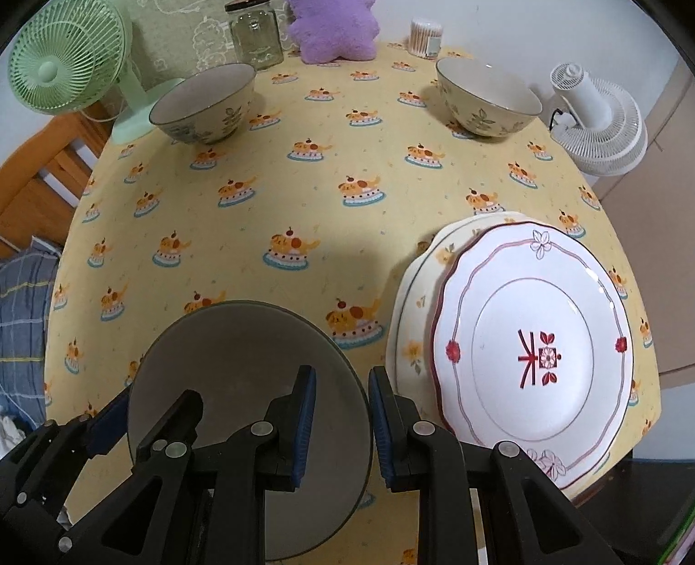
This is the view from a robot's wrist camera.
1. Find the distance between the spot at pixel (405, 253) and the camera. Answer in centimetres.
Approximately 21.4 cm.
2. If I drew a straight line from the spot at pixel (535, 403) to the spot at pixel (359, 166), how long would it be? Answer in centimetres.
Approximately 24.4 cm.
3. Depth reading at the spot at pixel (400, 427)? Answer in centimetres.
Approximately 7.5 cm.
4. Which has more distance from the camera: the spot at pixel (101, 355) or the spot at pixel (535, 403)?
The spot at pixel (101, 355).
